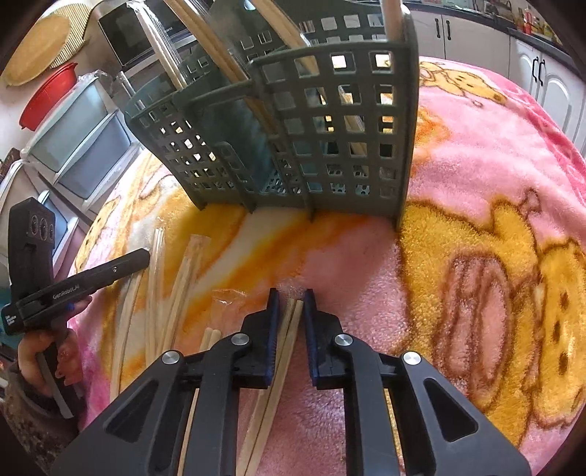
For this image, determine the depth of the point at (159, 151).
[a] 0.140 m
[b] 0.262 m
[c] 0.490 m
[a]
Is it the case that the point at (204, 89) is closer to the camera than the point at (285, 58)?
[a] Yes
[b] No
[b]
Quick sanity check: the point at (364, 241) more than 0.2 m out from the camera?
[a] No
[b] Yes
[a]
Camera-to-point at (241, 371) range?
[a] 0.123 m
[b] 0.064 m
[b]
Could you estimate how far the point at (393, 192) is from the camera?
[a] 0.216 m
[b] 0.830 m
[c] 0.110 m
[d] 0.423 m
[c]
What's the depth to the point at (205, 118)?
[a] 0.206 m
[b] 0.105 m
[b]
